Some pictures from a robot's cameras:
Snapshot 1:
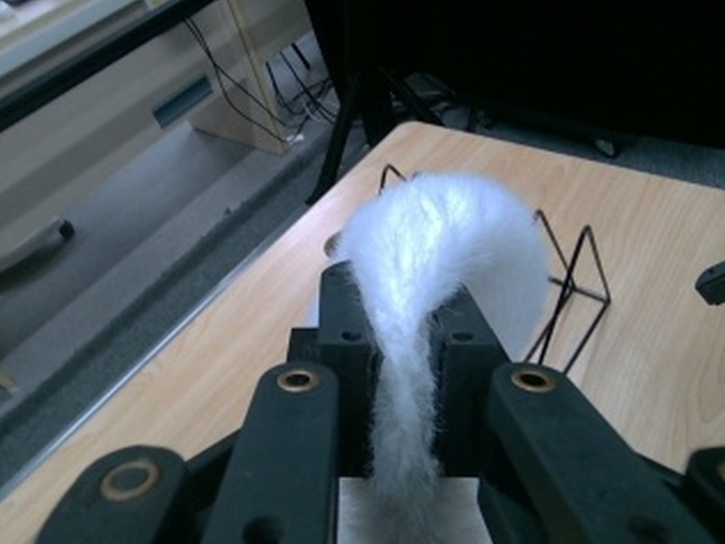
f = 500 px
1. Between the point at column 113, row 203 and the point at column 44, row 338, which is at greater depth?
point at column 113, row 203
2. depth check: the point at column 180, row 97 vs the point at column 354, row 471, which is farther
point at column 180, row 97
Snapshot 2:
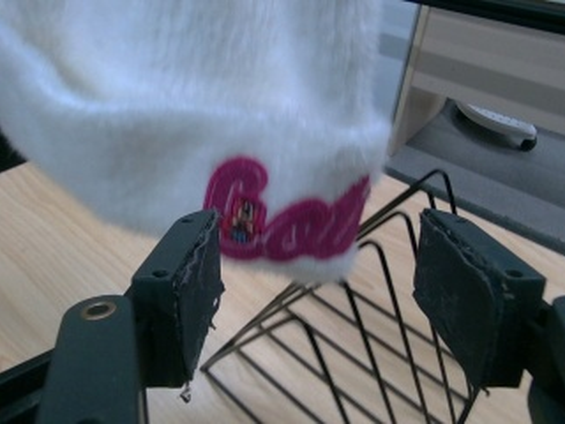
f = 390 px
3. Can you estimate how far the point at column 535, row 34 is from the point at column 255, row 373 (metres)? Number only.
1.28
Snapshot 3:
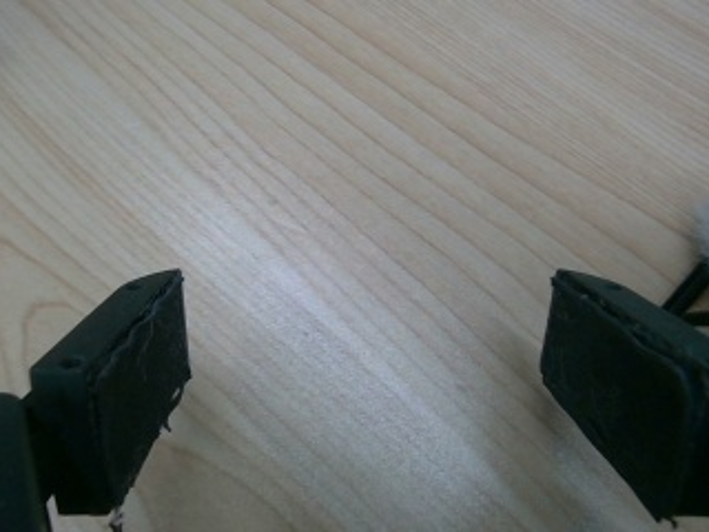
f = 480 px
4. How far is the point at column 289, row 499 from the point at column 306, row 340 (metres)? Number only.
0.04
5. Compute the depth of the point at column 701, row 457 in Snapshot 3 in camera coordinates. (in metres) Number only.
0.06
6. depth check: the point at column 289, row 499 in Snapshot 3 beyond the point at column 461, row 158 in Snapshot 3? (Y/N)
N.
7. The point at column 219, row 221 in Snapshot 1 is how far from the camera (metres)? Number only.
1.63
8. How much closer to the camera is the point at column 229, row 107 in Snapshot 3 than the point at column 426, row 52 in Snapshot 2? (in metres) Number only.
1.18
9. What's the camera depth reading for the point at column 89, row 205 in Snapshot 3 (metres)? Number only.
0.14
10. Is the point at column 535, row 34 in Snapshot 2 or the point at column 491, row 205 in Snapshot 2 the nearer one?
point at column 535, row 34 in Snapshot 2
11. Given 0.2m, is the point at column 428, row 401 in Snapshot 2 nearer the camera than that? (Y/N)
N.
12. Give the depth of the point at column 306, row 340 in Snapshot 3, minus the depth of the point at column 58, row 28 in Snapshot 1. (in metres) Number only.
-0.99
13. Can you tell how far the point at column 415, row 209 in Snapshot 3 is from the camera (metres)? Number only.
0.14
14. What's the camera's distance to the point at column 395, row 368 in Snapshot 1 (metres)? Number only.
0.09
